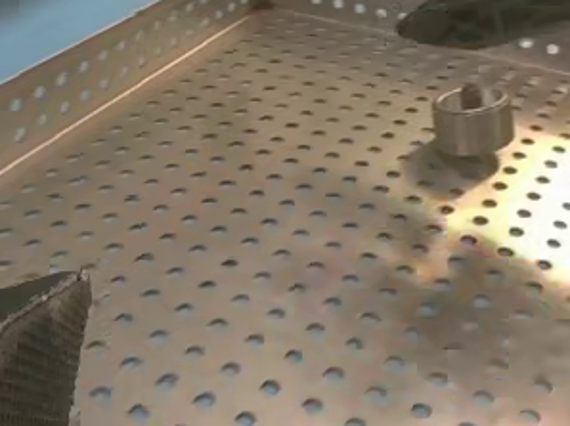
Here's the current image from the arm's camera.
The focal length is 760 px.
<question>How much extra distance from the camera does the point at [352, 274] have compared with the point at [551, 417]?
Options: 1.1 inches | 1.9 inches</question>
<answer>1.9 inches</answer>
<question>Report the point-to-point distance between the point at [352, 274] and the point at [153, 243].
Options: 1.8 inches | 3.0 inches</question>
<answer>3.0 inches</answer>
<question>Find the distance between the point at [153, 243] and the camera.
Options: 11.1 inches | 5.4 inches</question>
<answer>11.1 inches</answer>
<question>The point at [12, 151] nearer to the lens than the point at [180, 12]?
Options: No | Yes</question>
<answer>Yes</answer>
